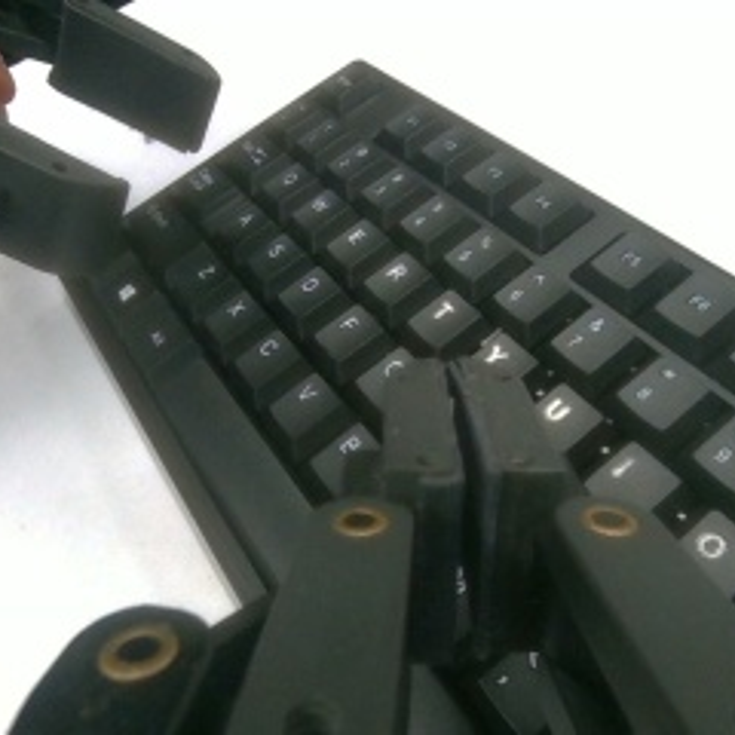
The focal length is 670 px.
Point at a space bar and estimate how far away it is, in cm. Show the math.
Location: (246, 482)
Edges: (206, 488), (268, 449)
Size in pixels = √((268 - 206)² + (488 - 449)²) = 73 px
Real size ≈ 1.7 cm
Distance from the camera = focal length · real size / size in pixels = 670 · 1.7 / 73 = 15.6 cm
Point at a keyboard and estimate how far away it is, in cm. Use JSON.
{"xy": [369, 243], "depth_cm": 17.7}
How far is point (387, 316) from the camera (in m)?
0.17
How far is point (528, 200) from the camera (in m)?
0.17
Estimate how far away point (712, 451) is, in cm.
12.4
